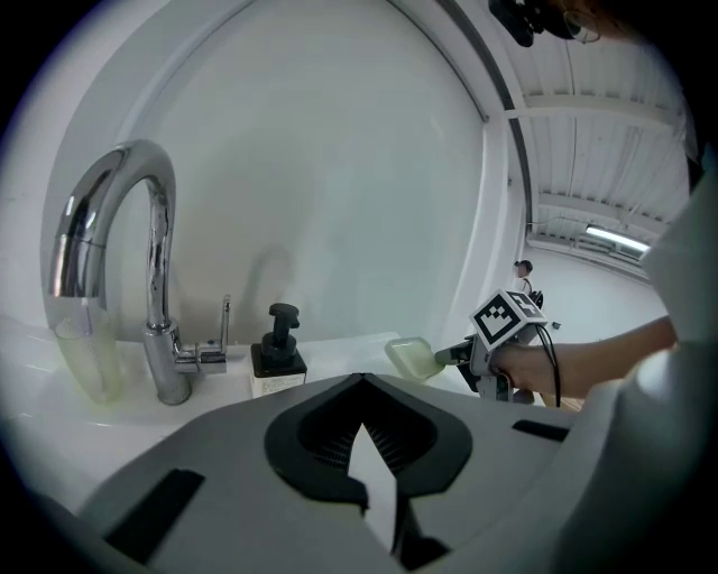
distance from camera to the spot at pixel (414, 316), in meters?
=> 0.82
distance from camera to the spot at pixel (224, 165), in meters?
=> 0.25
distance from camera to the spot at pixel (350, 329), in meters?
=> 0.56
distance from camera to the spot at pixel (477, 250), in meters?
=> 1.04
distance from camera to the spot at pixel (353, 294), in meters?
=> 0.54
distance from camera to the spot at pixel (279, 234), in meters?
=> 0.36
